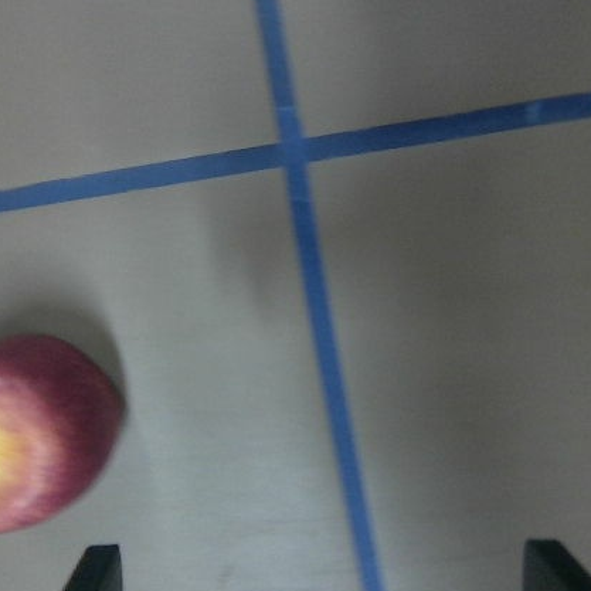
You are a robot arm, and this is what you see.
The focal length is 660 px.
To point right at the lighter red apple at (13, 431), I need to shift 10.9 cm left and 0.6 cm up.
Measured along the approach axis, the fingertips are short of the lighter red apple at (13, 431) by 8.8 cm.
